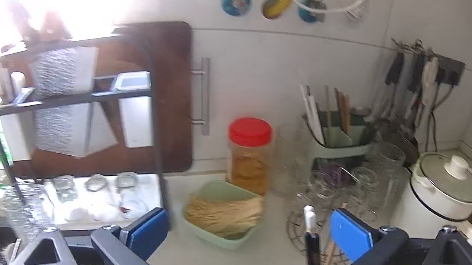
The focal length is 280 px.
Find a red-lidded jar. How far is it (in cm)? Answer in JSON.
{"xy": [249, 136], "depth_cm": 55.4}
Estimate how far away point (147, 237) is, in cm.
10.9
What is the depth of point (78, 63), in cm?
32.1
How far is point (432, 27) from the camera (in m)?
0.618
